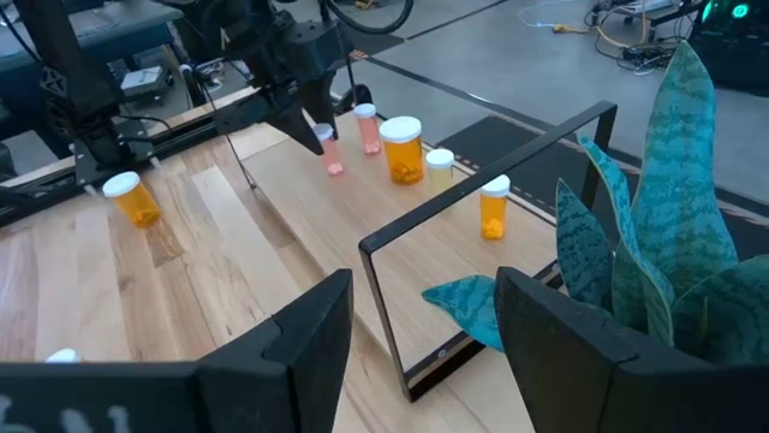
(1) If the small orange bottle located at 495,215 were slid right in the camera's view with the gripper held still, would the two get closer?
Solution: no
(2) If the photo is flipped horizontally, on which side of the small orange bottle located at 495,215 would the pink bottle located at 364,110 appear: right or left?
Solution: right
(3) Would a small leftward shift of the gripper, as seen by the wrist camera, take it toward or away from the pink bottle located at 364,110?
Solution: toward
